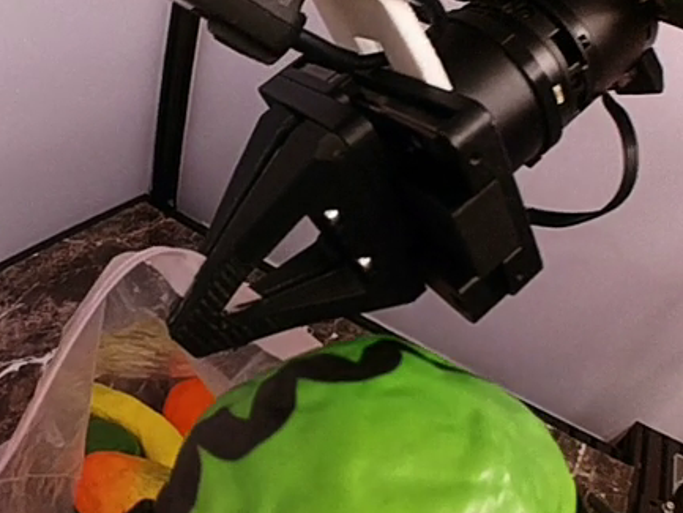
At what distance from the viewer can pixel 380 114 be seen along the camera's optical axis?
5.74 inches

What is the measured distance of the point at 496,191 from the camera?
13.2cm

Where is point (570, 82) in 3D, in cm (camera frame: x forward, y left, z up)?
(15.8, -7.4, 5.6)

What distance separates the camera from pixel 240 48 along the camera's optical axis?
12.3cm

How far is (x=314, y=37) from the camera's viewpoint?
137mm

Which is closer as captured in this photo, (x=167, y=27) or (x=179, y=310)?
(x=179, y=310)

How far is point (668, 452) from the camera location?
1.756 ft

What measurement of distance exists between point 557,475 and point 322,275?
0.354 feet

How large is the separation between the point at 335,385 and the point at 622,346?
0.578 m

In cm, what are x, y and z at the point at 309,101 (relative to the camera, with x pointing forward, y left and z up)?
(15.8, 1.0, 4.6)

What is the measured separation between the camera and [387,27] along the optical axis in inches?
5.19

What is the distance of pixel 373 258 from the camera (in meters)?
0.164

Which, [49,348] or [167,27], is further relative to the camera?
[167,27]

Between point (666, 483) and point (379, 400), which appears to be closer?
point (379, 400)

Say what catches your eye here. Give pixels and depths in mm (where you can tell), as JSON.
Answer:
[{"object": "yellow banana", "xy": [131, 414]}, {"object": "striped green melon", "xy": [368, 493], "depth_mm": 67}]

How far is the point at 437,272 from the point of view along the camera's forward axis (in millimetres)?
163

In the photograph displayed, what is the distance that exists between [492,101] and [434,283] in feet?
0.192
